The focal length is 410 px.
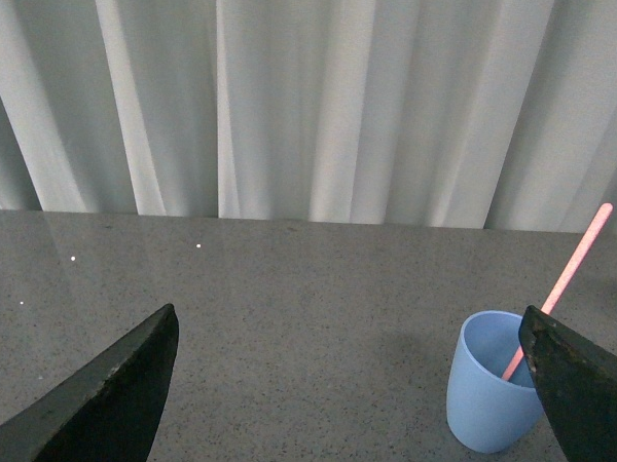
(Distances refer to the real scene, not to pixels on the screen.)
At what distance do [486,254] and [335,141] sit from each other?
0.910 ft

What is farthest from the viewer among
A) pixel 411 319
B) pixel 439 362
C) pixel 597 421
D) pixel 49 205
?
pixel 49 205

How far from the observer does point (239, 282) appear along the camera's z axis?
531mm

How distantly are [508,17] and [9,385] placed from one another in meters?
0.67

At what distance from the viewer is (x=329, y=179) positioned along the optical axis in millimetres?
624

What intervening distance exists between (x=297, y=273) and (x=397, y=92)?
27.7 cm

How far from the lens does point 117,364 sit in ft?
0.24

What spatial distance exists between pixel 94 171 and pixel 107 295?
254 millimetres

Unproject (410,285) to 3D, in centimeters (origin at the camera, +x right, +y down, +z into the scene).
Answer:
(13.3, 7.2, 53.4)

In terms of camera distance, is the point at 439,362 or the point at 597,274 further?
the point at 597,274

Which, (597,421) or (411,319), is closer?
(597,421)

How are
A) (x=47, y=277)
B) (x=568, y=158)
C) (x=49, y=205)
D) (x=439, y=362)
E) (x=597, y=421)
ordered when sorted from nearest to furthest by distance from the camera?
(x=597, y=421) < (x=439, y=362) < (x=47, y=277) < (x=568, y=158) < (x=49, y=205)

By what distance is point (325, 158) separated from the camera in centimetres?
60.8

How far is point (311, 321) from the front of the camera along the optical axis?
1.550ft

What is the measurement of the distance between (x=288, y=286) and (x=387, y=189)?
0.751ft

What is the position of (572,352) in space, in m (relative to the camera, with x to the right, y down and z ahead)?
(0.053, 0.024, 0.081)

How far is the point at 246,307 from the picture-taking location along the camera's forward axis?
490 millimetres

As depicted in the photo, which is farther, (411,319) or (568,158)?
(568,158)

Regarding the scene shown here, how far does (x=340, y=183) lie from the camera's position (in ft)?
2.05

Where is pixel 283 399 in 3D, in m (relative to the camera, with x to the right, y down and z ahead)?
(-0.024, 0.159, 0.383)

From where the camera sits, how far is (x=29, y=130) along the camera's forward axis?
1.938 ft

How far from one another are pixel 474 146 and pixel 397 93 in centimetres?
13.5

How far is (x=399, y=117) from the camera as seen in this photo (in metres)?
0.57
